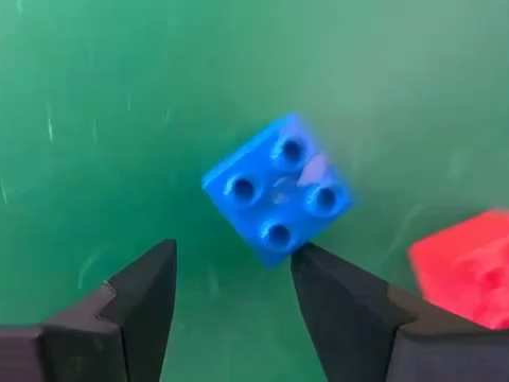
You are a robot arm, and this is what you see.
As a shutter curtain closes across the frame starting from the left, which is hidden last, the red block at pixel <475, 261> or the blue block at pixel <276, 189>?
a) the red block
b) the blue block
a)
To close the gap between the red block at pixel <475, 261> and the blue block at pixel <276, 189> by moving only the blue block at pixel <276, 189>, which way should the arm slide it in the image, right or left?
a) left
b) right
b)
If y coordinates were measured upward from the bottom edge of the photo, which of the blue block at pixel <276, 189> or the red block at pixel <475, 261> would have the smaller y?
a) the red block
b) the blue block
a)
